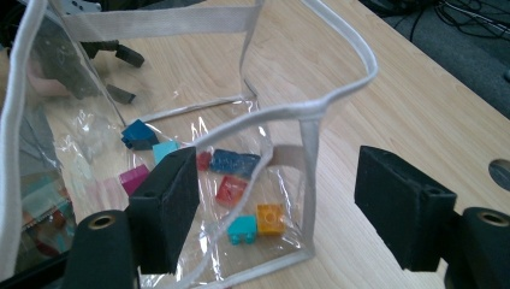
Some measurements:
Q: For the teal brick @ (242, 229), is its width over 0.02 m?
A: Yes
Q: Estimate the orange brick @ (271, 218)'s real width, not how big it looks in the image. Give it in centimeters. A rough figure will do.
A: Around 3 cm
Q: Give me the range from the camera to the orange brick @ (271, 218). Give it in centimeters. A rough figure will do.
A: Around 30 cm
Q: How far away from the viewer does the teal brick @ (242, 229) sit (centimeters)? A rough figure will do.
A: Around 28 cm
